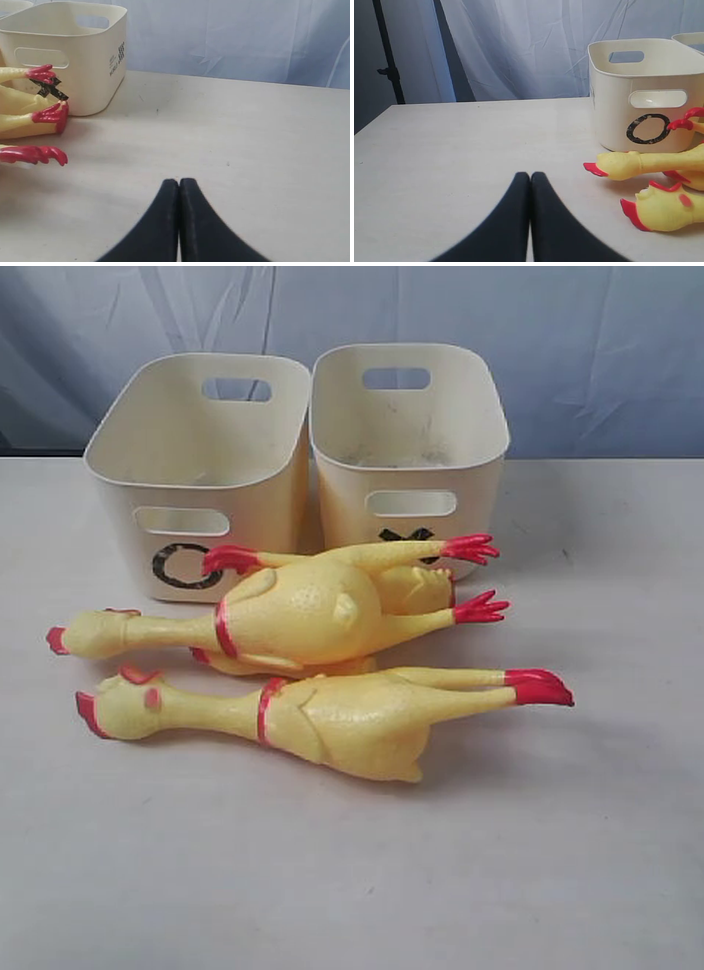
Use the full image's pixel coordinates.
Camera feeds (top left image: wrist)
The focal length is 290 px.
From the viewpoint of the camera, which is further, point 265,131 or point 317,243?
point 265,131

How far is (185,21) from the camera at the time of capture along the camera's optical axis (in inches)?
28.67

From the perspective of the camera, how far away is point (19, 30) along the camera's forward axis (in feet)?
1.668

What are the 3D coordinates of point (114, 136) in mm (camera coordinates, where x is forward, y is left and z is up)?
(457, 95, -9)

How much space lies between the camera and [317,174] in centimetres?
40.5

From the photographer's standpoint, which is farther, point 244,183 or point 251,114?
point 251,114

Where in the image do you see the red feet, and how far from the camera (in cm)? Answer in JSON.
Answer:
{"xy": [41, 153], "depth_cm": 29.3}

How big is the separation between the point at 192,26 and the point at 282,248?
0.580 meters

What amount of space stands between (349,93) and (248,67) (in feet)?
0.802

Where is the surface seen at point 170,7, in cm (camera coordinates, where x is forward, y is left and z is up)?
(71.6, 1.2, 30.8)

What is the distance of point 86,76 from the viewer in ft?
1.496

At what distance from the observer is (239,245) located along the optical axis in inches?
2.79

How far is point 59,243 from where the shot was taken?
30.1cm

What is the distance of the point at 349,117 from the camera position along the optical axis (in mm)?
541

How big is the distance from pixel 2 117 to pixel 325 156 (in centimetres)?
45.3

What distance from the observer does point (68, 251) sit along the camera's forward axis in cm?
29.4

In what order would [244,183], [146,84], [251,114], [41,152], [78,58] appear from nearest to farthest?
[41,152] < [244,183] < [78,58] < [251,114] < [146,84]

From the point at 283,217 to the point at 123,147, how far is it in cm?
23.6
